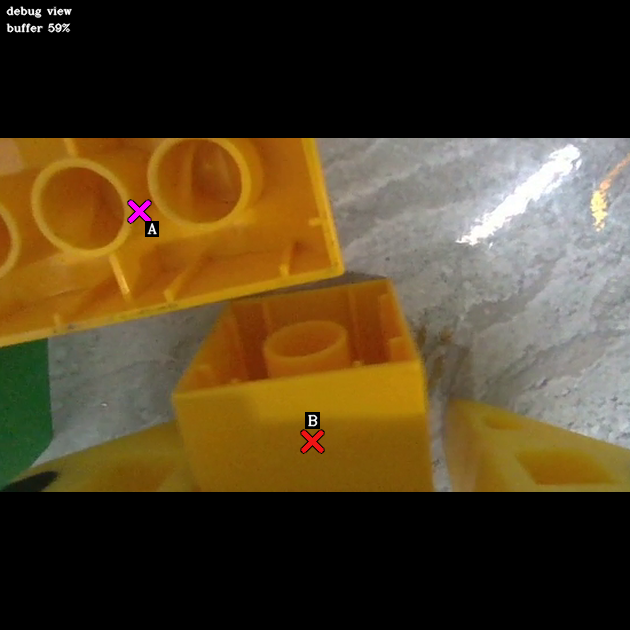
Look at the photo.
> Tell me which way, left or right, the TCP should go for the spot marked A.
Left
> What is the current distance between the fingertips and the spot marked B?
0.037 m
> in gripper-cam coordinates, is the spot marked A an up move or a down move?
Up
